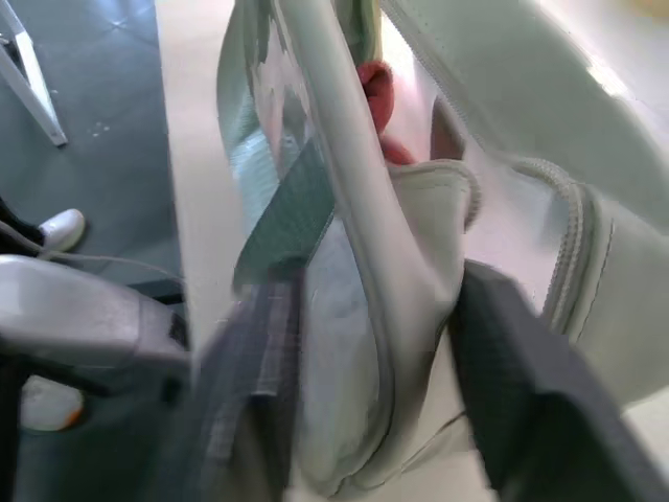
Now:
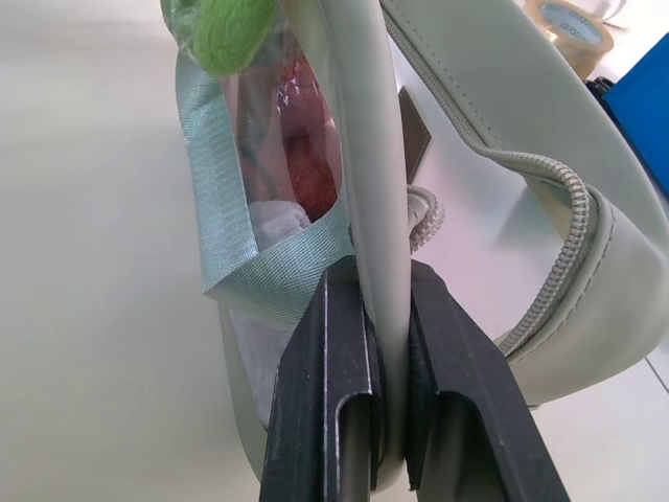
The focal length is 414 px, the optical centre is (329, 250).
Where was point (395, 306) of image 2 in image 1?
moved
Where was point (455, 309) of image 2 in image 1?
on the gripper
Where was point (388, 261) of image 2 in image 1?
moved
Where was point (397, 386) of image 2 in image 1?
on the gripper
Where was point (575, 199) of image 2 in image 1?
on the gripper
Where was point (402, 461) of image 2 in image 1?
on the gripper
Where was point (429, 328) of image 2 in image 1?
on the gripper
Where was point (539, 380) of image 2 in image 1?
on the gripper
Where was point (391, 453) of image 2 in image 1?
on the gripper
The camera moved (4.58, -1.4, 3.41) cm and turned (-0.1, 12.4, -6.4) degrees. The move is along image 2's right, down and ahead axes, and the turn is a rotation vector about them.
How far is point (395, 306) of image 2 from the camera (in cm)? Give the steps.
Match in image 1: it moved, so can't triangulate
Estimated depth ≈ 6.6 cm
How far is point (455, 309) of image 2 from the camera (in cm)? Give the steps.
Match in image 1: it moves with the camera, so can't triangulate
Estimated depth ≈ 6.7 cm
